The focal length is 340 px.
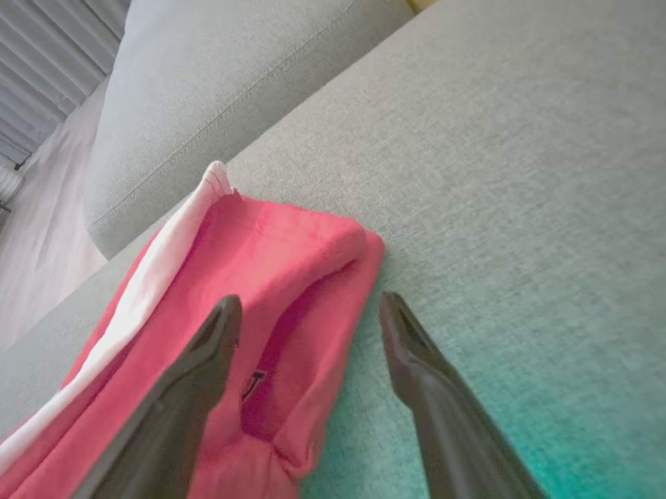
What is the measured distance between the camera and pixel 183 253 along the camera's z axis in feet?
0.565

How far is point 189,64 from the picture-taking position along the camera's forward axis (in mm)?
488

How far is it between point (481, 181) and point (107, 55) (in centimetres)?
376.9

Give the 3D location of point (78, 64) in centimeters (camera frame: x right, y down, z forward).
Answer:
(-218.9, -160.5, 283.8)

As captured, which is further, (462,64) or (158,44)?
(158,44)

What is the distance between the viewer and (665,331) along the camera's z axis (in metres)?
0.093

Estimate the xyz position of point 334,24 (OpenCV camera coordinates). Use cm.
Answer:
(0.0, -26.3, 41.9)

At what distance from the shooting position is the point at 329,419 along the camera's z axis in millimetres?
117

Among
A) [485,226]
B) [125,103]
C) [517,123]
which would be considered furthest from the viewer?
[125,103]

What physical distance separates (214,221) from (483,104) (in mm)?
145

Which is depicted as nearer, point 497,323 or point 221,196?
point 497,323

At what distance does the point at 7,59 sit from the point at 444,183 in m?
3.980

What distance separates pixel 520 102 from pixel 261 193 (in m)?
0.140

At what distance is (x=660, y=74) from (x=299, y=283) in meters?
0.156

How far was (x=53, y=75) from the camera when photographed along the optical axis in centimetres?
281.3

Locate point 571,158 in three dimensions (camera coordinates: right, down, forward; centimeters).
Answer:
(8.6, -3.3, 13.2)

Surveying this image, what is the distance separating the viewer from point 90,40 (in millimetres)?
2782

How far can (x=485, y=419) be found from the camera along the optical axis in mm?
65

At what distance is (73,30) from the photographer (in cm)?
269.6

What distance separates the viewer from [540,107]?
15.1 cm

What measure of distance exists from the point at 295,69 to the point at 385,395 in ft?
1.351

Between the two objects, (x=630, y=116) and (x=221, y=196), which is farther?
(x=221, y=196)

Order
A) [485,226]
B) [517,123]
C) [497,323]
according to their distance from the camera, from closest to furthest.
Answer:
[497,323] → [485,226] → [517,123]
